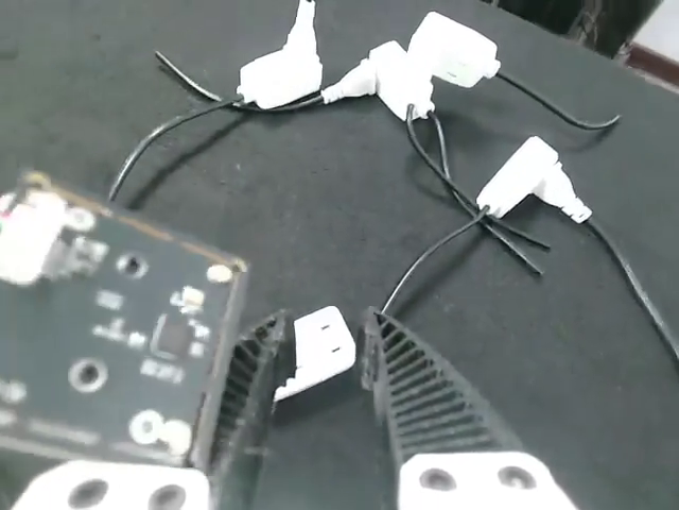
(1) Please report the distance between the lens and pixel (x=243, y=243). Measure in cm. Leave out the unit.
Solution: 26.5
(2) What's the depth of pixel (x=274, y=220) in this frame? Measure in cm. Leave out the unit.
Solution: 27.4
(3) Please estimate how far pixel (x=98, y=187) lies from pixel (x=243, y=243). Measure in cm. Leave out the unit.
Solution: 8.9
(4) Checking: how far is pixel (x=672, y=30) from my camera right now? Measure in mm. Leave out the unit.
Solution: 1246
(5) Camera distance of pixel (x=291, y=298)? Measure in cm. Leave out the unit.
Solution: 25.3
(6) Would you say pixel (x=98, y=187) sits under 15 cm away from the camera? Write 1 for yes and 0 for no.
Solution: 0
